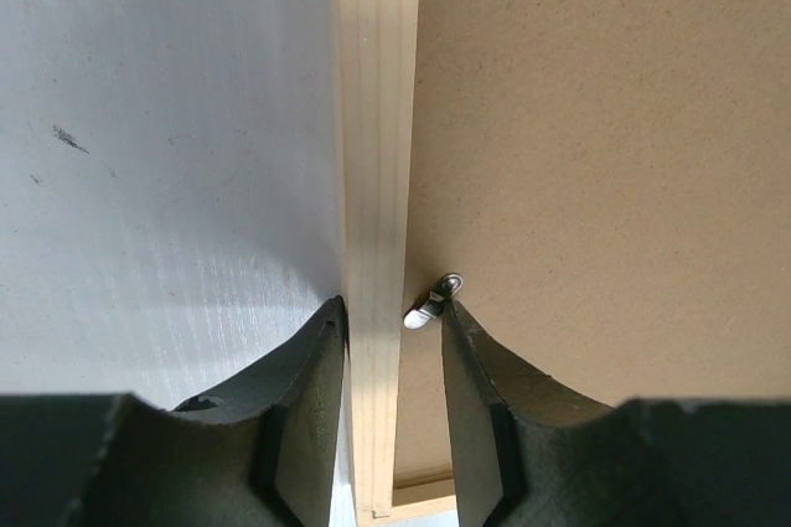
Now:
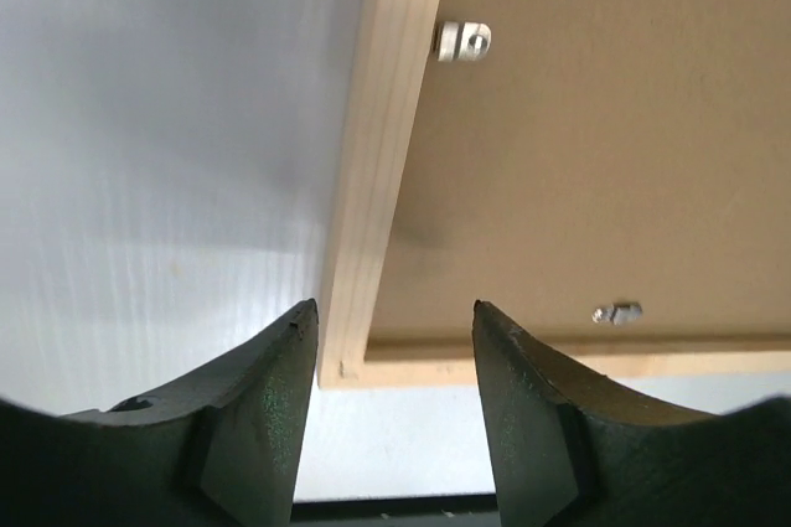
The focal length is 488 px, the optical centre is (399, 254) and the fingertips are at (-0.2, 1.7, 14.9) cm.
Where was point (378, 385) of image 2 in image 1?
[407, 521]
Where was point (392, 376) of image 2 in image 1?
[418, 513]
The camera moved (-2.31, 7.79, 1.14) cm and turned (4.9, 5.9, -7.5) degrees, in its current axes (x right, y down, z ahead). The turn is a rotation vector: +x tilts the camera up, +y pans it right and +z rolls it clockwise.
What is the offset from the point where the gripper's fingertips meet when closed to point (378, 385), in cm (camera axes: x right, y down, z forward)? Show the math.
In image 1: (407, 521)
Lens distortion: small
With the camera's turn undone = (407, 521) rotated by (-4.9, -5.9, 7.5) degrees = (316, 576)
Parallax in y = 576 - 385 = 191 px
Pixels from centre = 576 - 254 = 322 px
Depth = (focal length * move down - pixels from centre * move ahead) / parallax = (488 * 7.79 - 322 * 1.14) / 191 = (3801.52 - 367.08) / 191 = 3434.44 / 191 = 18.0 cm
Right of the camera = (x - centre x) * depth / focal length = (378 - 399) * 18.0 / 488 = -0.8 cm
Down from the camera = (y - centre y) * depth / focal length = (385 - 254) * 18.0 / 488 = 4.8 cm
Offset = (right, down, depth) - fingertips = (-0.8, 4.8, 18.0) - (-0.2, 1.7, 14.9) = (-0.6, 3.1, 3.1) cm
Would closing now pinch that exact spot? no
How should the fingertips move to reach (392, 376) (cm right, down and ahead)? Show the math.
In image 1: (418, 513)
Lens distortion: small
With the camera's turn undone = (418, 513) rotated by (-4.9, -5.9, 7.5) degrees = (329, 567)
Parallax in y = 567 - 376 = 191 px
Pixels from centre = 567 - 254 = 313 px
Depth = (focal length * move down - pixels from centre * move ahead) / parallax = (488 * 7.79 - 313 * 1.14) / 191 = (3801.52 - 356.82) / 191 = 3444.7 / 191 = 18.0 cm
Right of the camera = (x - centre x) * depth / focal length = (392 - 399) * 18.0 / 488 = -0.3 cm
Down from the camera = (y - centre y) * depth / focal length = (376 - 254) * 18.0 / 488 = 4.5 cm
Offset = (right, down, depth) - fingertips = (-0.3, 4.5, 18.0) - (-0.2, 1.7, 14.9) = (-0.1, 2.8, 3.1) cm
Would closing now pinch that exact spot? no
